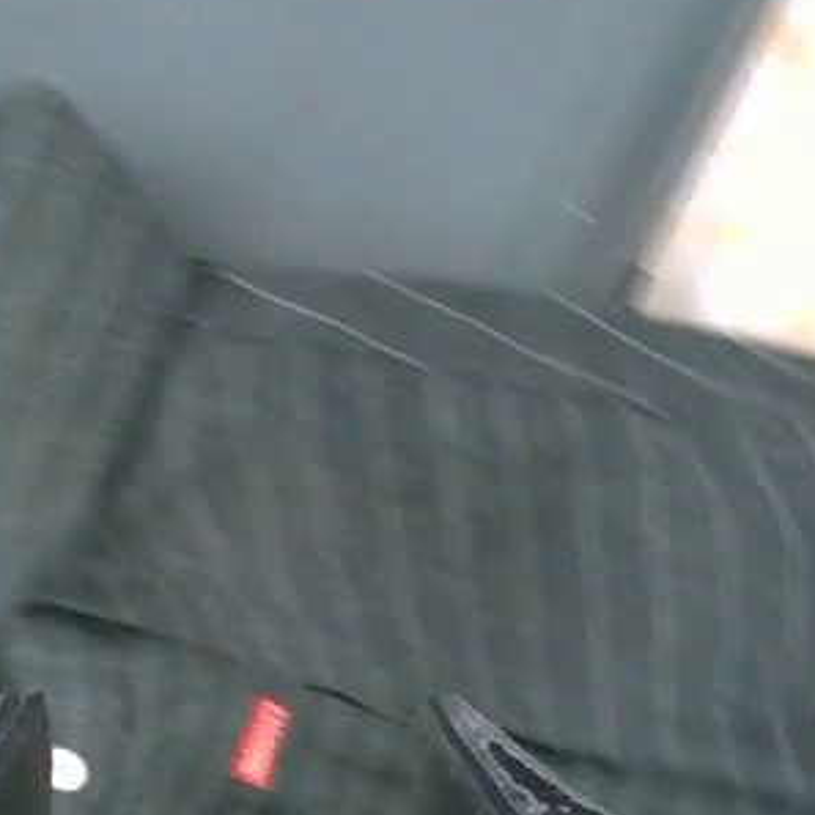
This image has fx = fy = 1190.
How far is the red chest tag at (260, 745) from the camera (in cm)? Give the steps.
Actual size ≈ 2.3 cm
Opposite edges: (250, 787), (272, 699)
Size in the image = √((272 − 250)² + (787 − 699)²) = 91 px
Depth = focal length × actual size / size in the image = 1190 × 2.3 / 91 = 30.1 cm
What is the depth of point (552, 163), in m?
0.224
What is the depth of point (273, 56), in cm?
23.6
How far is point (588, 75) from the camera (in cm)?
22.5
